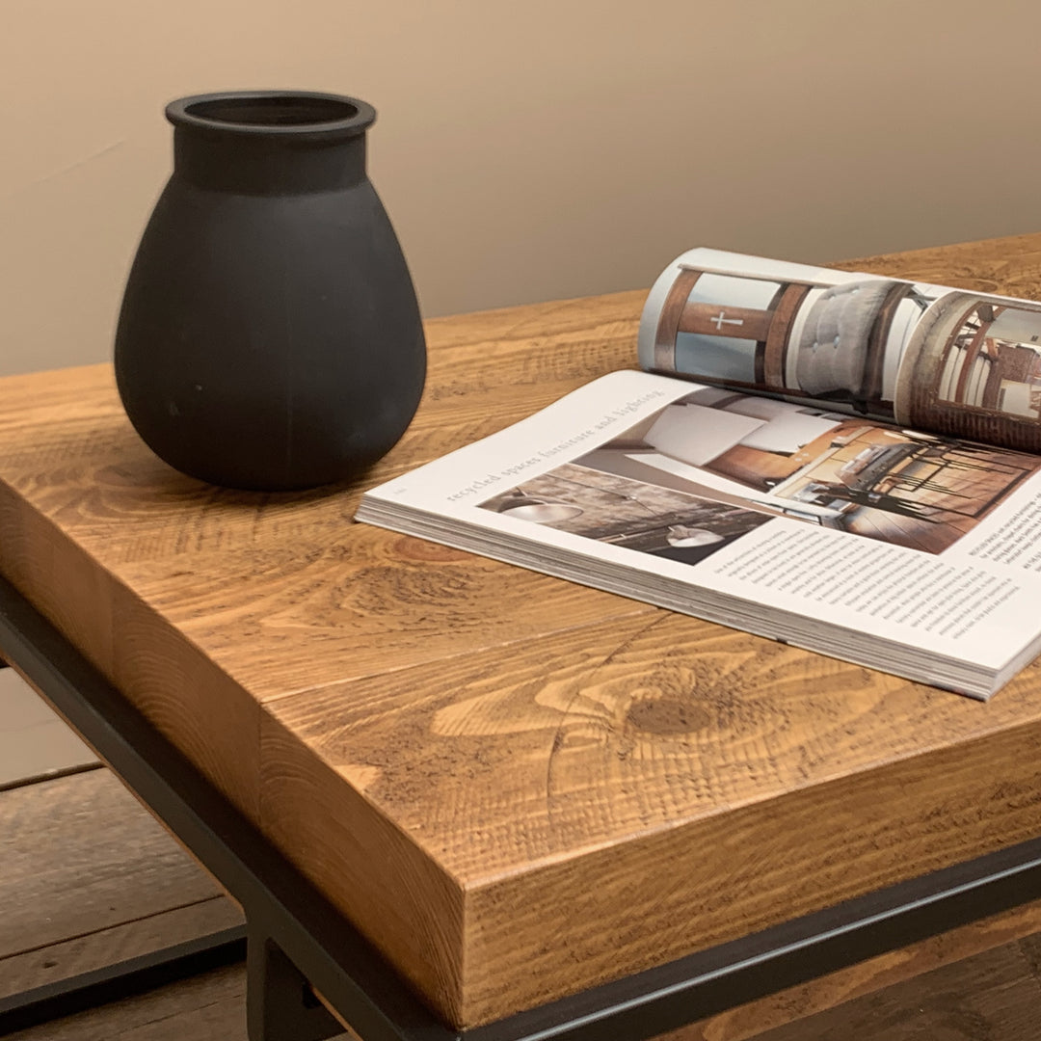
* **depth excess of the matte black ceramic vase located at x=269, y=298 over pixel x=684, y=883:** 183 mm.
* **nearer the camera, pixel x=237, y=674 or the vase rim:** Pixel x=237, y=674.
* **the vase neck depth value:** 946 mm.
